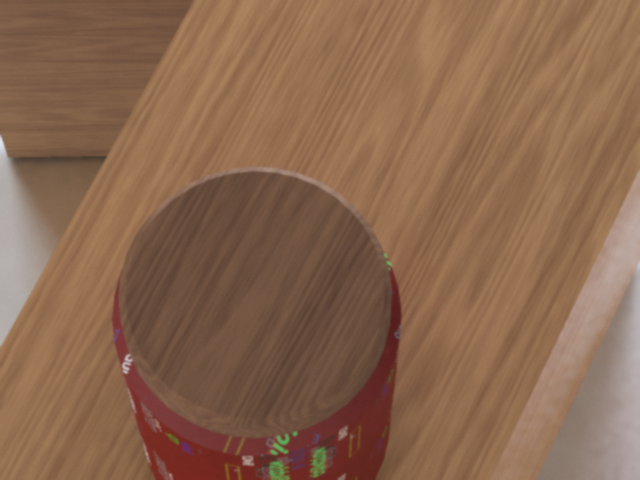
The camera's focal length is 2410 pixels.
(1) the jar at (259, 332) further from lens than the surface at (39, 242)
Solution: no
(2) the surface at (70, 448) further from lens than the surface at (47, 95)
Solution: no
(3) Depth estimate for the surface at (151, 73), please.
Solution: approximately 1.32 m
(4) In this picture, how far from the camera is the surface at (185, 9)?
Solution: approximately 1.24 m
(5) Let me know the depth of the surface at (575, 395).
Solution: approximately 1.38 m
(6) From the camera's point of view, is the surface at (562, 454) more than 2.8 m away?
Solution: no
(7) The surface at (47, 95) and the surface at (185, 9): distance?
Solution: approximately 0.14 m
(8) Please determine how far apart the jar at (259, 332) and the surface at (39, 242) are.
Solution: approximately 0.81 m
